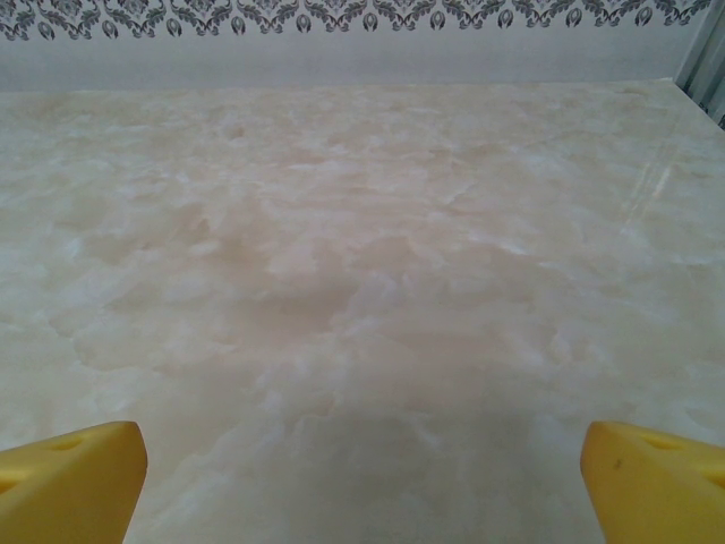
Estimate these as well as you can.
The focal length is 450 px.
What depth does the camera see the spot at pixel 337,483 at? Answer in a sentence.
The camera's distance to the spot at pixel 337,483 comes out to 167 millimetres.
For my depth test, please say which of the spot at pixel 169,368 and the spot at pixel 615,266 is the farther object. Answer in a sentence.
Comparing the spot at pixel 169,368 with the spot at pixel 615,266, the object at greater depth is the spot at pixel 615,266.
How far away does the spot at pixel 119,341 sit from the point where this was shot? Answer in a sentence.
The z-distance from the camera to the spot at pixel 119,341 is 215 millimetres.
